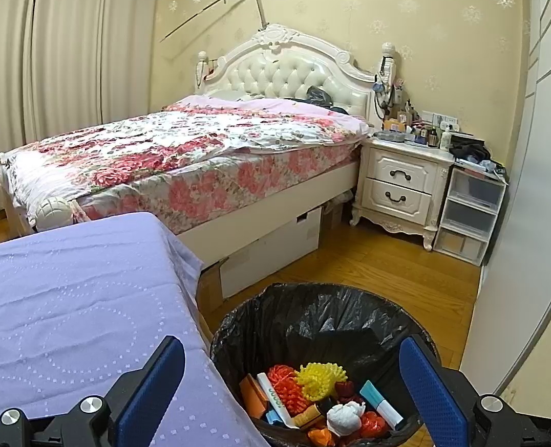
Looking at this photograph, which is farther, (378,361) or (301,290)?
(301,290)

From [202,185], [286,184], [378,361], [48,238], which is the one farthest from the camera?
[286,184]

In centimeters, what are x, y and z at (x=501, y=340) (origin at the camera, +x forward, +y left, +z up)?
(53.0, -49.6, -24.6)

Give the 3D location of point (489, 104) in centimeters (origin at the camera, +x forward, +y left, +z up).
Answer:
(157.2, -133.1, 80.6)

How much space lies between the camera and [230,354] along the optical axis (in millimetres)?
368

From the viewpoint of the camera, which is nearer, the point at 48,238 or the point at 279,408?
the point at 279,408

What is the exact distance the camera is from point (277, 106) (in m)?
1.940

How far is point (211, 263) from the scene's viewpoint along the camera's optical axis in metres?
1.089

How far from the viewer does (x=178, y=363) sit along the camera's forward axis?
0.097 meters

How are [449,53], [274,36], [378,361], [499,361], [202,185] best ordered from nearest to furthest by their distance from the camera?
[378,361], [499,361], [202,185], [449,53], [274,36]

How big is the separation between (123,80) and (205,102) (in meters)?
1.177

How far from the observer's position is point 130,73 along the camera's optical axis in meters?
2.762

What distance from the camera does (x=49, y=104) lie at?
7.146 feet

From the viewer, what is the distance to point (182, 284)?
1.179 feet

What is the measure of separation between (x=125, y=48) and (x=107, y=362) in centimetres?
335.4

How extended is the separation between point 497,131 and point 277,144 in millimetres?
1474

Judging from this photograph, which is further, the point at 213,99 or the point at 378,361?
the point at 213,99

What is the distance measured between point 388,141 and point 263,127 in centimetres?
75.3

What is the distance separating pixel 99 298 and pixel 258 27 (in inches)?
108.30

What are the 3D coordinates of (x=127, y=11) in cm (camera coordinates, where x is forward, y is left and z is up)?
(241.6, 151.7, 219.5)

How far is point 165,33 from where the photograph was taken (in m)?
2.913

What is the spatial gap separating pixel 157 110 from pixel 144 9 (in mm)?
1202

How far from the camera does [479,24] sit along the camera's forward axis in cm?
142.3
